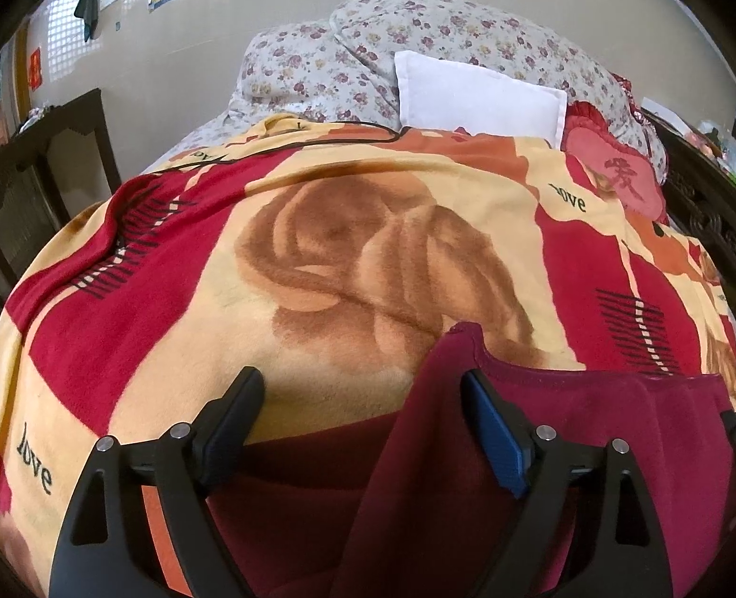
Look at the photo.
- Is the camera more than 30 cm away from the surface at <403, 158>? Write 1 for yes and 0 for no.
= 0
- Estimate the distance from the camera to the surface at <292, 90>. Measure in cm.
= 52.2
- Under 5.6 cm from the camera, the surface at <307, 405>? Write 1 for yes and 0 for no.
= 0
- Estimate how far from the lens the surface at <232, 257> is. Measure in cm.
= 15.7
